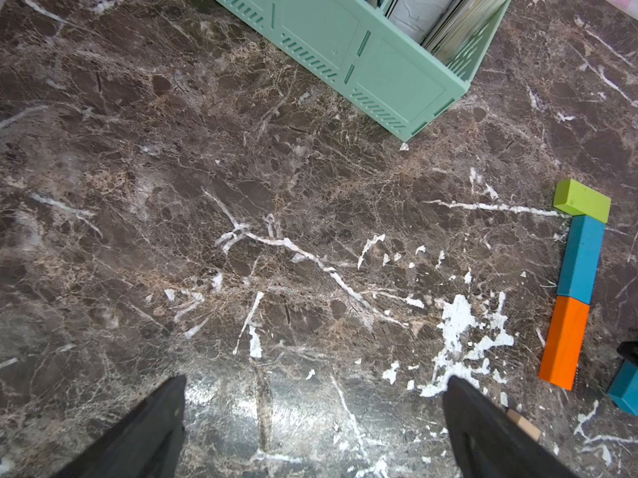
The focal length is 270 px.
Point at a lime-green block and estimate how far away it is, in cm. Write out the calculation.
Position in the image: (577, 199)
Opposite edges: (556, 190), (608, 212)
Size in the image = √((608 - 556)² + (212 - 190)²) = 56 px
Real size ≈ 6.3 cm
Distance = focal length · real size / size in the image = 270 · 6.3 / 56 = 30.4 cm
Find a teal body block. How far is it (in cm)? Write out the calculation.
Position in the image: (585, 236)
Opposite edges: (573, 297), (590, 216)
Size in the image = √((590 - 573)² + (297 - 216)²) = 83 px
Real size ≈ 8.9 cm
Distance = focal length · real size / size in the image = 270 · 8.9 / 83 = 29.0 cm
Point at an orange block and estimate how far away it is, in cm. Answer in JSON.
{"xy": [571, 312], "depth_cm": 29.1}
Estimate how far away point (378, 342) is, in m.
0.264
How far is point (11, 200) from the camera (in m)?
0.215
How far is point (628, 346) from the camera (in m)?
0.308
